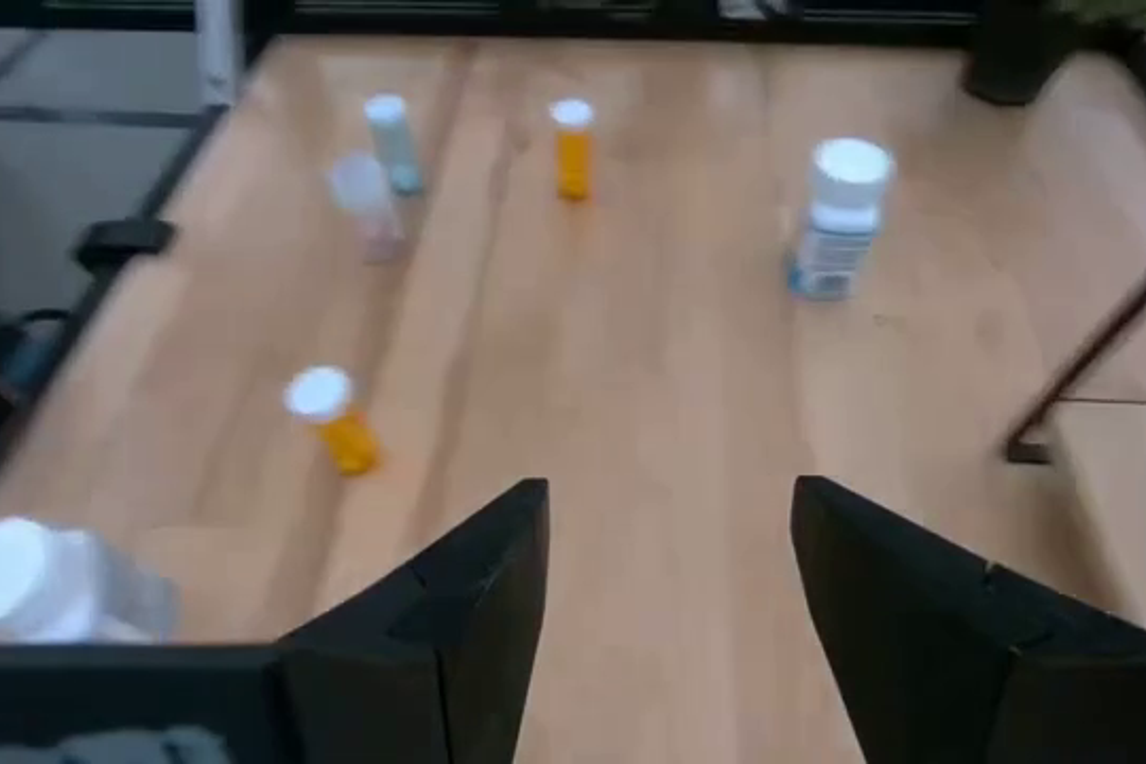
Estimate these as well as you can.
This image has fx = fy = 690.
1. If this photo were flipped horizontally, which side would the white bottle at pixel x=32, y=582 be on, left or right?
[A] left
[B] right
B
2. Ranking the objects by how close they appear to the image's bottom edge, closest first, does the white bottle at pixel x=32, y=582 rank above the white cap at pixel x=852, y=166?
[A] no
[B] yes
B
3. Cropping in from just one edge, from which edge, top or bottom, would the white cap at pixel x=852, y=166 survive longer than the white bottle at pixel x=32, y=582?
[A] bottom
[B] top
A
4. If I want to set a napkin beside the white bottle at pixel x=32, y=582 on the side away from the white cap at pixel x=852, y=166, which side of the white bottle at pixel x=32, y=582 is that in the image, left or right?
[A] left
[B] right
A
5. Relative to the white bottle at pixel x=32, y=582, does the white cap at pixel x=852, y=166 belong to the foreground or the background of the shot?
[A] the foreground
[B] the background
B
